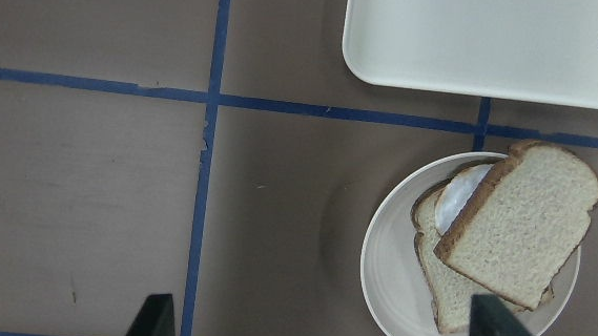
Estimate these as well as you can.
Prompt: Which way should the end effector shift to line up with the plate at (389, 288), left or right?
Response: Right

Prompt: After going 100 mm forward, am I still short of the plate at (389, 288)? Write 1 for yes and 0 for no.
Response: 1

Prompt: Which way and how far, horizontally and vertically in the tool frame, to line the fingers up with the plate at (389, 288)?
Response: 86 mm right, then 112 mm down

